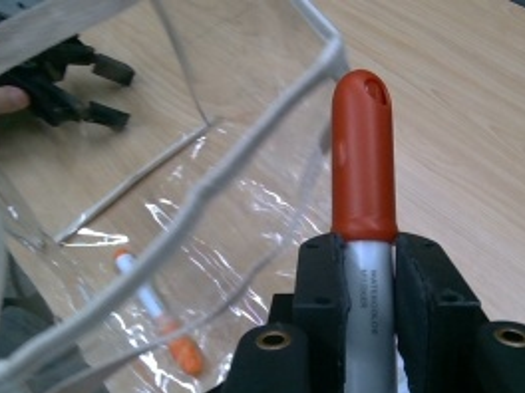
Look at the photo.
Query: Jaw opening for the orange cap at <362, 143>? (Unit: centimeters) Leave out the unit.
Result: 1.7
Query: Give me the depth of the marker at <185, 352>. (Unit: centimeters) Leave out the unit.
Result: 33.8
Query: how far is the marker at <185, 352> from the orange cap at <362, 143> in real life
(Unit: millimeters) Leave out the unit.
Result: 276
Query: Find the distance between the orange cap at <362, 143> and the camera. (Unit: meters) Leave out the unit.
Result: 0.119
